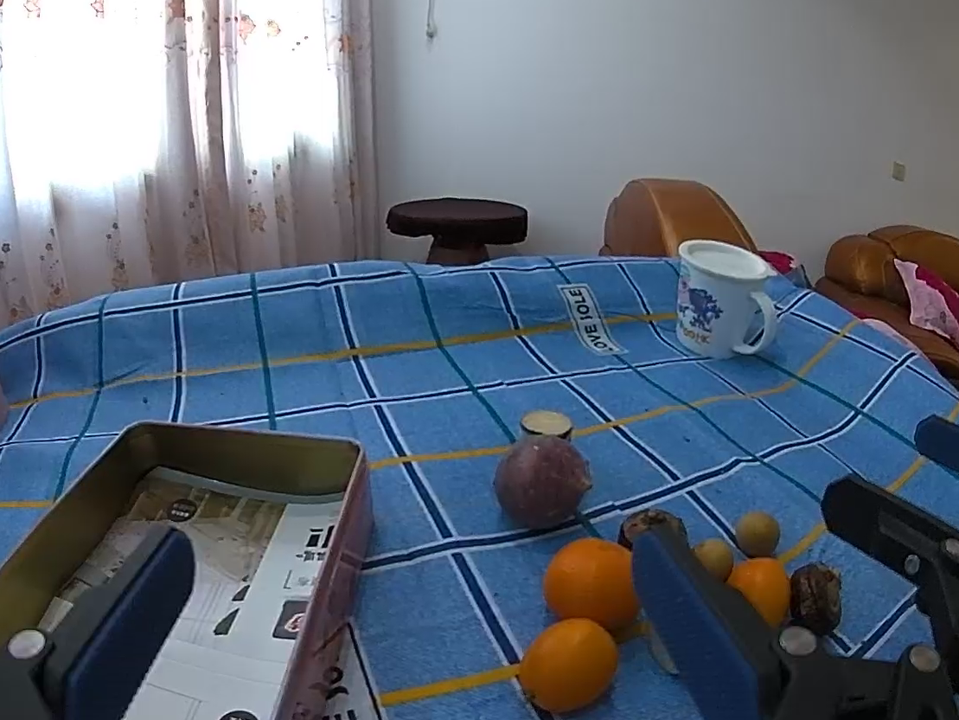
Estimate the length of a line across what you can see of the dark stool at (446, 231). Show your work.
True size ~ 58.0 cm
Edge pixels: (389, 231), (527, 231)
Size in pixels = 527 - 389 = 138 px
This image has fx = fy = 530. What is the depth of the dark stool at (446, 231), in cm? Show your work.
Distance from the camera = focal length * true size / size in pixels = 530 * 58.0 / 138 = 222.8 cm
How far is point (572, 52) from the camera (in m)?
2.072
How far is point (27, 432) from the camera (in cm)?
35.4
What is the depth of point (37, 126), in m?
0.846
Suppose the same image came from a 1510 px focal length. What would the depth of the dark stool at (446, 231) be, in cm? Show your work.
Distance from the camera = focal length * true size / size in pixels = 1510 * 58.0 / 138 = 634.6 cm
